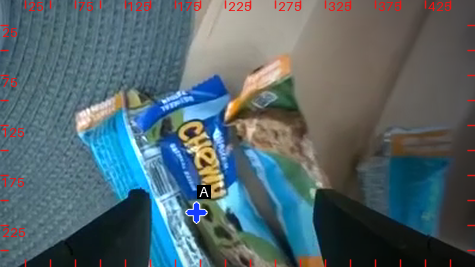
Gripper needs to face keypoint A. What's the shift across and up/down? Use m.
left by 0.014; down by 0.033
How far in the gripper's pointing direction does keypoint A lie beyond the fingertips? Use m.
0.053
